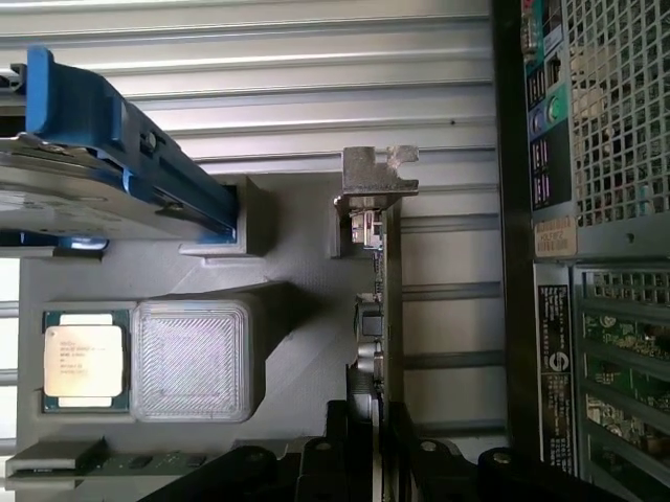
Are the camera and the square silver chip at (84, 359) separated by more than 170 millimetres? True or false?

True.

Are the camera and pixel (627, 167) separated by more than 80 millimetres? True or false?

True.

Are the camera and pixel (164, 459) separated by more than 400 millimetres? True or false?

False.

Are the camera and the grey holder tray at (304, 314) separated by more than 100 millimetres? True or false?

True.

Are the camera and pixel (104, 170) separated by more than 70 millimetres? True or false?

True.

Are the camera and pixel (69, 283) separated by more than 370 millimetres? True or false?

False.

